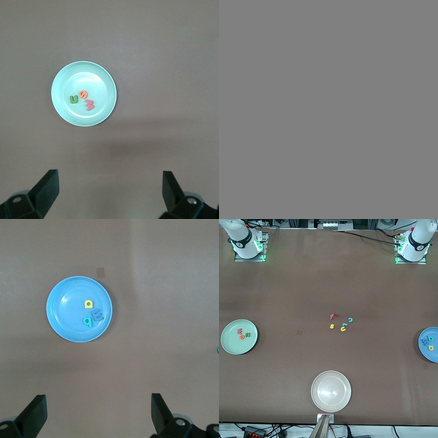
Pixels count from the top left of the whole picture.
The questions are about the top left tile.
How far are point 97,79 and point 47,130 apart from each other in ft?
0.770

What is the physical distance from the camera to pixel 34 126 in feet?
1.959

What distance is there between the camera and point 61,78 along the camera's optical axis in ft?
1.818

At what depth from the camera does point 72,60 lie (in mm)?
559

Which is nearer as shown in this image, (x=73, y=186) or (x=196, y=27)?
(x=196, y=27)

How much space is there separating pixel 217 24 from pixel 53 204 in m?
0.790

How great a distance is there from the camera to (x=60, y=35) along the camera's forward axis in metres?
0.553

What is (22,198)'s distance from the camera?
11.0cm

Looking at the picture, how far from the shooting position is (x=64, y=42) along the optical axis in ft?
1.819

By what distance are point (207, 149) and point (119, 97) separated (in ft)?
1.103

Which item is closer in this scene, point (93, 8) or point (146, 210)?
point (93, 8)

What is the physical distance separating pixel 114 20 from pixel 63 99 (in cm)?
28.9

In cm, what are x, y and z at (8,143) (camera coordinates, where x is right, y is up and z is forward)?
(-33.5, -11.3, 61.2)

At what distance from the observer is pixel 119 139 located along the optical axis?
576 millimetres

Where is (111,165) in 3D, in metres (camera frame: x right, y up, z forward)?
(0.007, -0.186, 0.588)

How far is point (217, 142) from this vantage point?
0.547 meters

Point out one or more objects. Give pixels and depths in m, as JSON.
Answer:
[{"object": "green plate", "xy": [67, 81], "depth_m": 0.564}]
